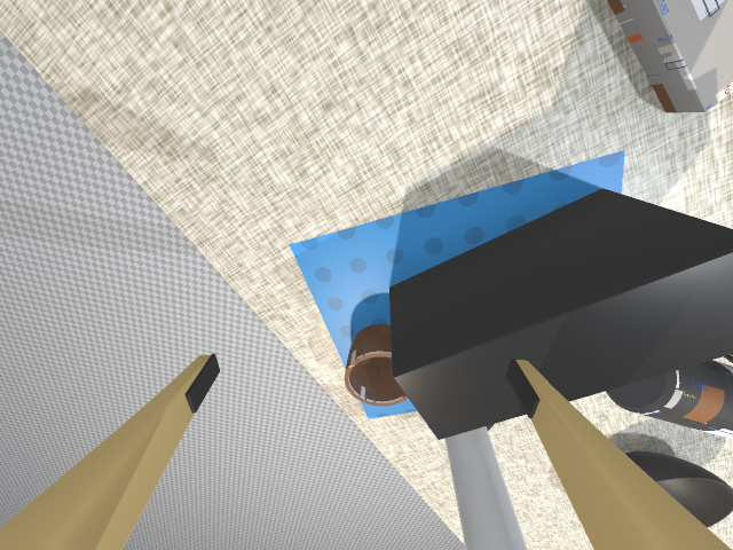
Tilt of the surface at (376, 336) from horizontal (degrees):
86 deg
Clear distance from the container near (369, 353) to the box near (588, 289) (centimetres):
1 centimetre
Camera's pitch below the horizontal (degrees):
62 deg
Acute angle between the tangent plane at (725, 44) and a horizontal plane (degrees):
0 deg
